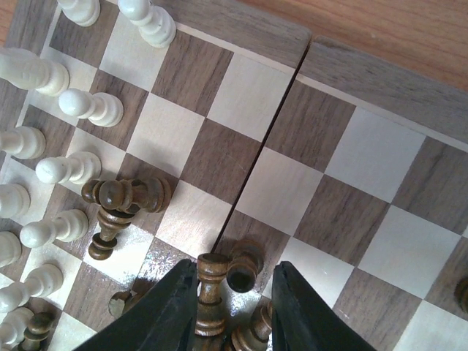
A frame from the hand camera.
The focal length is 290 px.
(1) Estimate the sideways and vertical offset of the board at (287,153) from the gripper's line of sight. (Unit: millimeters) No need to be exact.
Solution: right by 21, then up by 24
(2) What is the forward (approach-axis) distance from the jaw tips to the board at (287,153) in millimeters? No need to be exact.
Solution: 44
